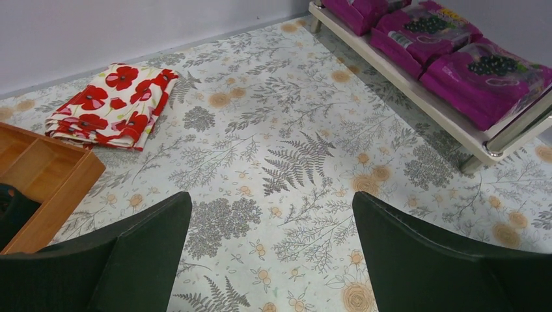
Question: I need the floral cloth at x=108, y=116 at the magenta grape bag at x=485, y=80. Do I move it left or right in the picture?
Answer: Right

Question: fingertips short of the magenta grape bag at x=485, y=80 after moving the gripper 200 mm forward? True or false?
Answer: True

